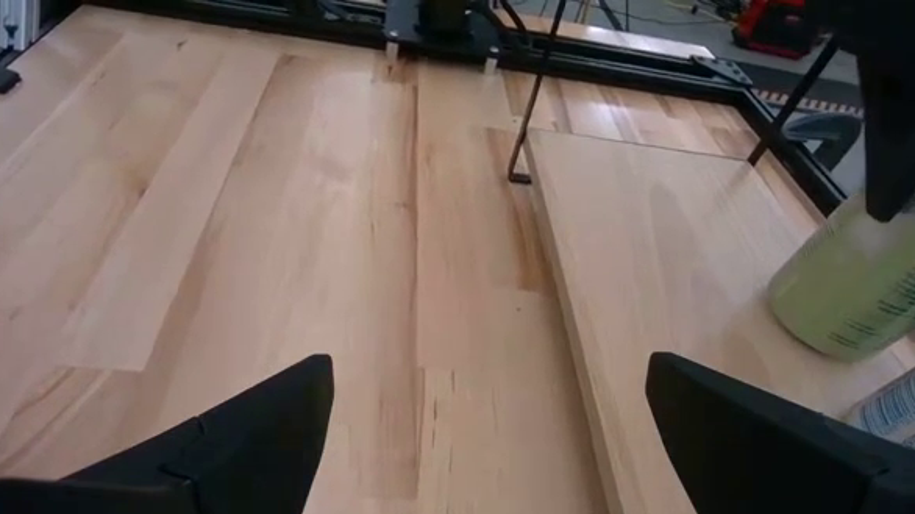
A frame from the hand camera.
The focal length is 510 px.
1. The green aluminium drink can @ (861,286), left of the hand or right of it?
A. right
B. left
A
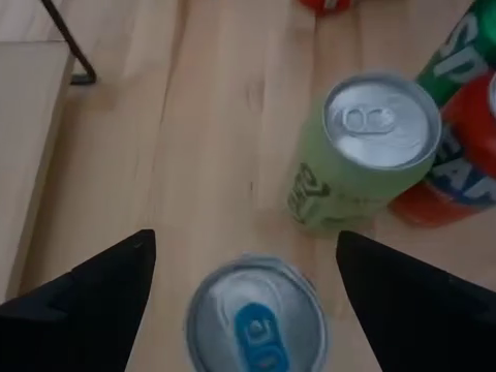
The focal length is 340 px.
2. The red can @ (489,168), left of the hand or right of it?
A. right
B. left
A
